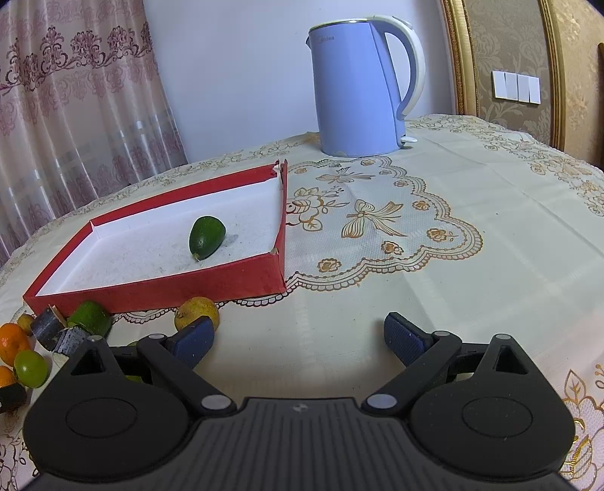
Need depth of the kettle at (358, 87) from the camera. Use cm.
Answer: Around 36.7 cm.
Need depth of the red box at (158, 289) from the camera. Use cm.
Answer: Around 18.6 cm.
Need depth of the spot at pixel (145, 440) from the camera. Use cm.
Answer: Around 3.9 cm.
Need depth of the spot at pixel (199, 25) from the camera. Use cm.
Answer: Around 85.1 cm.
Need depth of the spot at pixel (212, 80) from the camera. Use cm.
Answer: Around 100.2 cm.
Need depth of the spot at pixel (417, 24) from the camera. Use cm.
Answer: Around 64.0 cm.
